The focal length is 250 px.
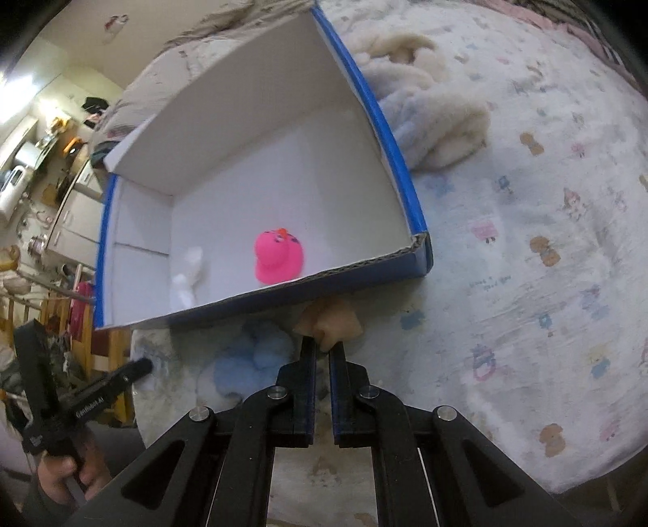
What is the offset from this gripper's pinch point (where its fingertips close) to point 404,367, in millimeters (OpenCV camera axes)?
(58, 26, 37)

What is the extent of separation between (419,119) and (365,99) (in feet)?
0.372

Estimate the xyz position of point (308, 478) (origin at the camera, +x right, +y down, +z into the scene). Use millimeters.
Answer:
(-12, 169, 164)

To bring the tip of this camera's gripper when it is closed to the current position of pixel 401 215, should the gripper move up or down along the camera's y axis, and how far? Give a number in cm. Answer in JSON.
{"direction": "up", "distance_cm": 9.0}

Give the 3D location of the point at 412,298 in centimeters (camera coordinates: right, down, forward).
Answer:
(6.8, 1.3, 17.9)

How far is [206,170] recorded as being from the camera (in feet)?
1.008

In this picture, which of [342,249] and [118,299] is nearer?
[342,249]

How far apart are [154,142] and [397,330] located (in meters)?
0.340

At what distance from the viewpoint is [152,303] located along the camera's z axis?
0.282m

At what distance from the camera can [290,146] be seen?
0.246 metres

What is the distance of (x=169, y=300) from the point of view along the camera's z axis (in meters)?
0.310

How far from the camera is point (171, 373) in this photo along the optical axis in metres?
0.277

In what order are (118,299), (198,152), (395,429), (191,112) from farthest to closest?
(198,152)
(118,299)
(191,112)
(395,429)

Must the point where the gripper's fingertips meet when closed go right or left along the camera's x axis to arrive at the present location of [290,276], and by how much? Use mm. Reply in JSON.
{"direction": "left", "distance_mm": 27}

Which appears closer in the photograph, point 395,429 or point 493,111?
point 395,429

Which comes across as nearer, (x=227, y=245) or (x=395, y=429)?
(x=395, y=429)

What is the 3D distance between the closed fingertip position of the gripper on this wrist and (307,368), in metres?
0.037

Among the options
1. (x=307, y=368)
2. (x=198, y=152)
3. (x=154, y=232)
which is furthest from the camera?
(x=154, y=232)

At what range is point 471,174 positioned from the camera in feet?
0.589

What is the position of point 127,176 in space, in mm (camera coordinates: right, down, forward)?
(-284, -153, 257)

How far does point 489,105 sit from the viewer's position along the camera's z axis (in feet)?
0.573

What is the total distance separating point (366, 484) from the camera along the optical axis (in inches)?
5.69

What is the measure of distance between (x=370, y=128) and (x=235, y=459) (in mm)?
260

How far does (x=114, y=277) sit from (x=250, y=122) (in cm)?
25.3

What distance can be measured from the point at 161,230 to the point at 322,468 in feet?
1.208

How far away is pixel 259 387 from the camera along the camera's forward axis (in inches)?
6.17

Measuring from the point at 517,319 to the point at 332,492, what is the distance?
7.79 inches
